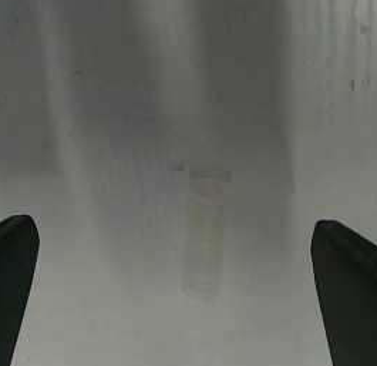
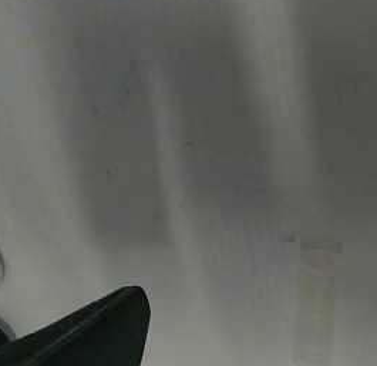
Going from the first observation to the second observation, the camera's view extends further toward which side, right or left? left
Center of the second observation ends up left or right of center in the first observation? left
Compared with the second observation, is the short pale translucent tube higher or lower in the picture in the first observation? higher
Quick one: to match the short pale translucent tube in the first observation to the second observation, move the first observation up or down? down
